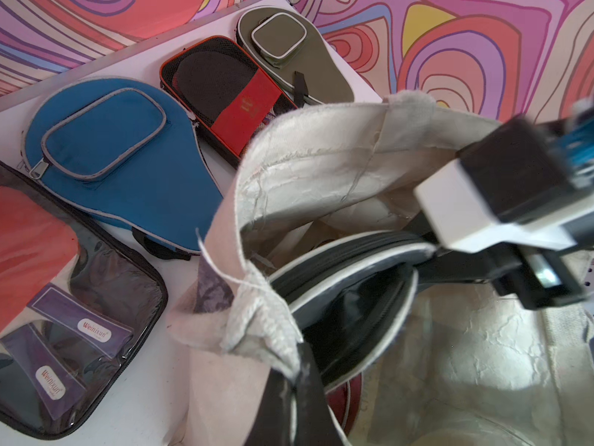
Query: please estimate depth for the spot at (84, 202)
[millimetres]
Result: 300
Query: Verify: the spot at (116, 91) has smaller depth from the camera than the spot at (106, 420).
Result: No.
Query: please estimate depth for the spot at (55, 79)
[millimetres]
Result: 367
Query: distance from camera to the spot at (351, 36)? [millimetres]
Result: 644
